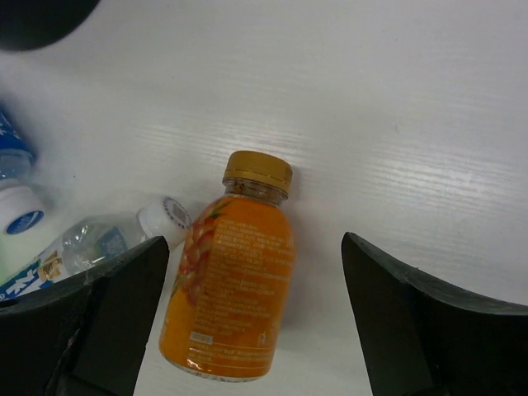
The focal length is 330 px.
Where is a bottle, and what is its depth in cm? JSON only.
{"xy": [232, 284], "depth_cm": 16.1}
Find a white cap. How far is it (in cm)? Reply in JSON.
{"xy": [21, 208], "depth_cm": 21.9}
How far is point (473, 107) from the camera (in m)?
0.20
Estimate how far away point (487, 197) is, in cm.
19.4
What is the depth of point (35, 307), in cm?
7.1
